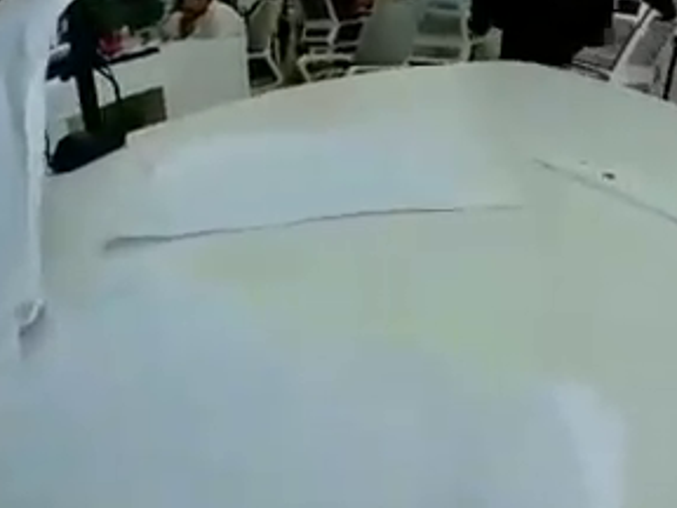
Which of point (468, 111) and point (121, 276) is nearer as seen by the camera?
point (121, 276)

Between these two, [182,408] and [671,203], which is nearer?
[182,408]

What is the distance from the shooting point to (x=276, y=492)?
0.484ft

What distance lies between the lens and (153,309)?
0.809 feet

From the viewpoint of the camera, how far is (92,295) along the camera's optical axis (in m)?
0.269

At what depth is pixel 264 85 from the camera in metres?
2.900

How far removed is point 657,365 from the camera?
0.179 metres

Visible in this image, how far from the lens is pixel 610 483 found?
0.133 meters

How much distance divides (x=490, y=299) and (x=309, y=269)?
9.6 cm

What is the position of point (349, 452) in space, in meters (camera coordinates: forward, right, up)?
(0.159, 0.002, -0.067)

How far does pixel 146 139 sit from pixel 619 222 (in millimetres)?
511

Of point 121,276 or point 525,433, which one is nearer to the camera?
point 525,433

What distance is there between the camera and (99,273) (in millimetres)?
289

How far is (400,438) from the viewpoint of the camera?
16.2 centimetres

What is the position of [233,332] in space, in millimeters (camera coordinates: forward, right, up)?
(223, -49, -34)

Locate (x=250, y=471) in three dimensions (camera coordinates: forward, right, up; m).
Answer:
(0.156, -0.033, -0.071)

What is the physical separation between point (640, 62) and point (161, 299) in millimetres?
2181

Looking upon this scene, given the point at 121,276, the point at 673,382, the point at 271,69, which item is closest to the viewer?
the point at 673,382

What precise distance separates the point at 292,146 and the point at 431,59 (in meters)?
3.091

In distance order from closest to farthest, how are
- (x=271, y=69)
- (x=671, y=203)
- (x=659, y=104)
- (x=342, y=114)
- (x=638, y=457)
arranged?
(x=638, y=457) < (x=671, y=203) < (x=342, y=114) < (x=659, y=104) < (x=271, y=69)

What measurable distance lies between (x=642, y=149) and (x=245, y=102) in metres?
0.504

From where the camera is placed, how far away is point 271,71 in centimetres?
289.9

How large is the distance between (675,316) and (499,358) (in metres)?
0.106
